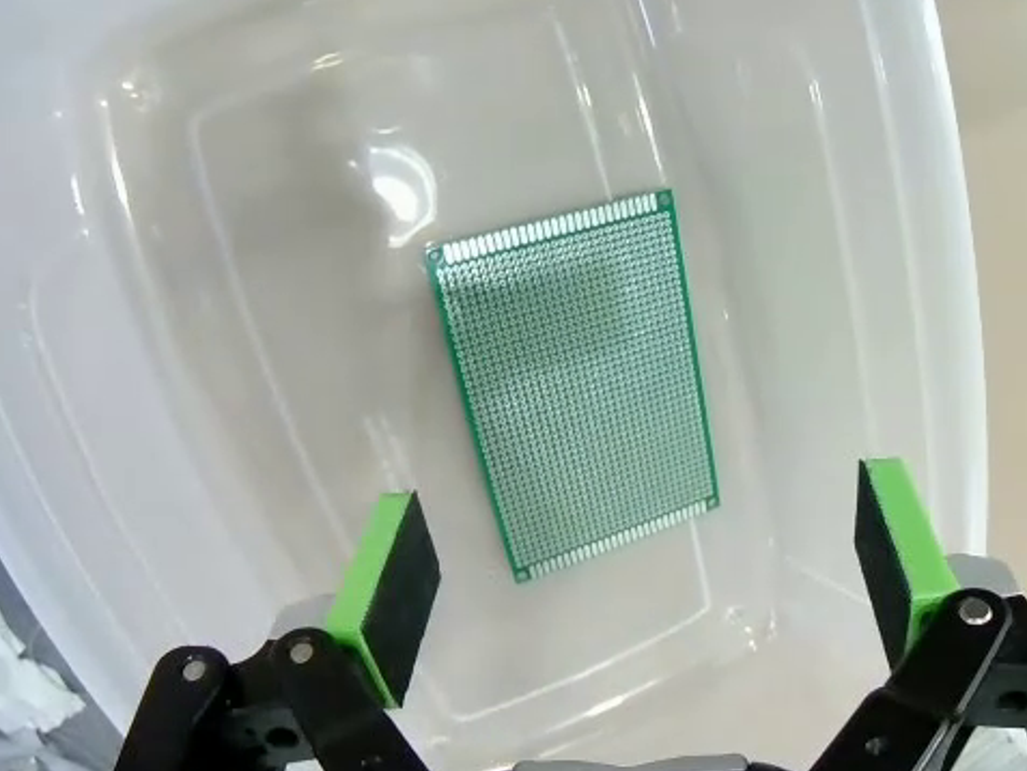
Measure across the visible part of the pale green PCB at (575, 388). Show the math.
Physical size ~ 8.1 cm
Endpoints: (467, 416), (697, 358)
Size in pixels = sqrt((697 - 467)**2 + (416 - 358)**2) = 237 px
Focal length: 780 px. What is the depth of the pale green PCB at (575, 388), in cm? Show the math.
Depth = focal length * physical size / size in pixels = 780 * 8.1 / 237 = 26.7 cm
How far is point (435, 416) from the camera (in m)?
0.238
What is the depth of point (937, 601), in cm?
9.7
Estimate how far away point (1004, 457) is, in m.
0.353
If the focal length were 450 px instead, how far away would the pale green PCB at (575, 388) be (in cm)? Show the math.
Depth = focal length * physical size / size in pixels = 450 * 8.1 / 237 = 15.4 cm
